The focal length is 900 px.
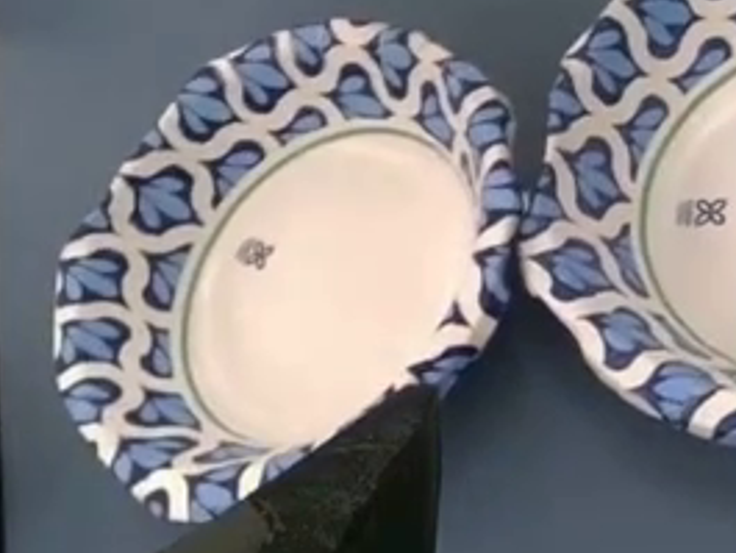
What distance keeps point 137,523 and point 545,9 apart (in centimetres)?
26.7

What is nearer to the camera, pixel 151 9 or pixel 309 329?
pixel 309 329

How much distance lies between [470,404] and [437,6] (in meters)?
0.20

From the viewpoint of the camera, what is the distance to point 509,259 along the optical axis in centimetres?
27.6

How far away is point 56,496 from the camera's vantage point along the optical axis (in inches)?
15.58

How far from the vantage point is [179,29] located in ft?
1.66

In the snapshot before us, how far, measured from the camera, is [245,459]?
0.979 ft

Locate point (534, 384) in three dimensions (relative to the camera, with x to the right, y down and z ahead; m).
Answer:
(0.058, 0.037, 0.306)

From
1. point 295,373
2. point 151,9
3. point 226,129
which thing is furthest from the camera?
point 151,9

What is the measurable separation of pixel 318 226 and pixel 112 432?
0.11 meters

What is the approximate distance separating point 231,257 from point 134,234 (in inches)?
1.53

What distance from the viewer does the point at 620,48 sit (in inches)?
11.74

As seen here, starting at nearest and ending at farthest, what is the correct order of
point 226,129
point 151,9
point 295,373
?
point 295,373 → point 226,129 → point 151,9

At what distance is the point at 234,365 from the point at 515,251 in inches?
5.36

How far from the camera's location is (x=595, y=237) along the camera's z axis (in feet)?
0.94

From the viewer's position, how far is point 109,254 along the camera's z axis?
0.37 metres

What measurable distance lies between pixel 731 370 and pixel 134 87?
1.183ft

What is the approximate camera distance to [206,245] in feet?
1.29

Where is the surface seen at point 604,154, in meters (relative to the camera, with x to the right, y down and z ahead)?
(0.081, -0.042, 0.300)

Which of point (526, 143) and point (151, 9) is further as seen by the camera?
point (151, 9)

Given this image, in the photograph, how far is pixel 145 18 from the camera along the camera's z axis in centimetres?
52.7

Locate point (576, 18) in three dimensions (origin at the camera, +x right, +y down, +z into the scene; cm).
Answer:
(8.8, -10.9, 37.0)
